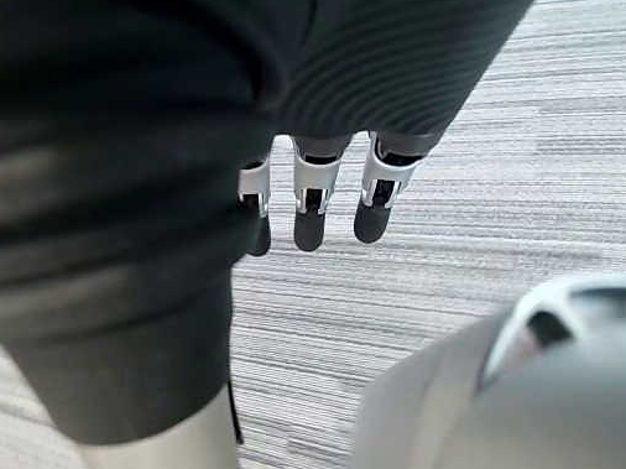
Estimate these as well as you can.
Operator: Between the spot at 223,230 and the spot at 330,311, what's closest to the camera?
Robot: The spot at 223,230 is the nearer one.
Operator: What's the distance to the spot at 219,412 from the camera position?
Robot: Maybe 6.8 cm.
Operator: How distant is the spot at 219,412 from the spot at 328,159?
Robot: roughly 10.7 cm
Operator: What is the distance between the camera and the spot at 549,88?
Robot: Its depth is about 62.1 cm.
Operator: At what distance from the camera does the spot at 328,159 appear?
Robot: Approximately 15.1 cm.
